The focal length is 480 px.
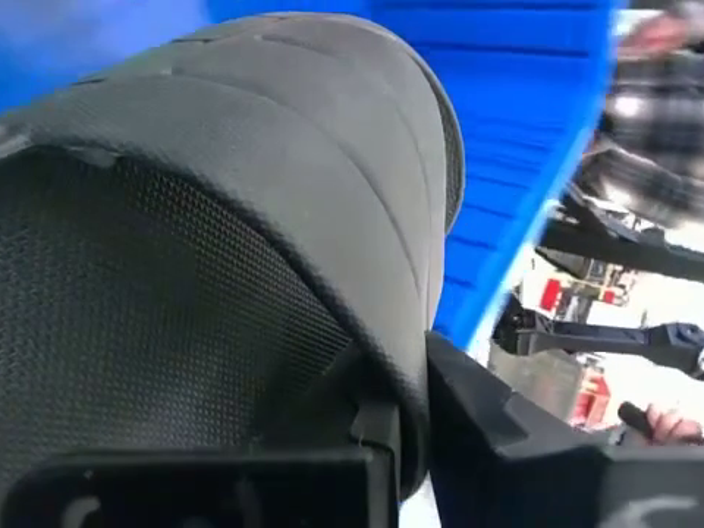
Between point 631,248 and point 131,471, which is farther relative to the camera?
point 631,248

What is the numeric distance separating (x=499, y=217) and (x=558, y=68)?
0.151 metres

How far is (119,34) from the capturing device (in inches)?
9.14

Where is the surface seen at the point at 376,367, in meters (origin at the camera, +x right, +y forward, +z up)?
(0.004, 0.076, -0.017)

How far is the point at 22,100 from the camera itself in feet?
0.668

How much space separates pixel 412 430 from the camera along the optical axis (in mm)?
77

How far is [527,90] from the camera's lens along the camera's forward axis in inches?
13.13

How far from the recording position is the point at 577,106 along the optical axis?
313 millimetres

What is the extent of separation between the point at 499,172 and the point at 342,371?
0.234 metres

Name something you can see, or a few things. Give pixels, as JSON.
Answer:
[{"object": "black slide", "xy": [169, 251]}]

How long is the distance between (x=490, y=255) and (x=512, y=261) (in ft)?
0.035

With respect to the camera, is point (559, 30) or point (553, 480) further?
point (559, 30)

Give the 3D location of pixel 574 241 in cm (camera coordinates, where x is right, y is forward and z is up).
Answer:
(25.3, 53.2, 2.6)

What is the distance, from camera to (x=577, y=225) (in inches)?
20.75

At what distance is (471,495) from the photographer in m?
0.063

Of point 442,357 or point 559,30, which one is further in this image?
point 559,30

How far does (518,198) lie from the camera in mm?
262

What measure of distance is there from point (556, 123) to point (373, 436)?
0.999 feet
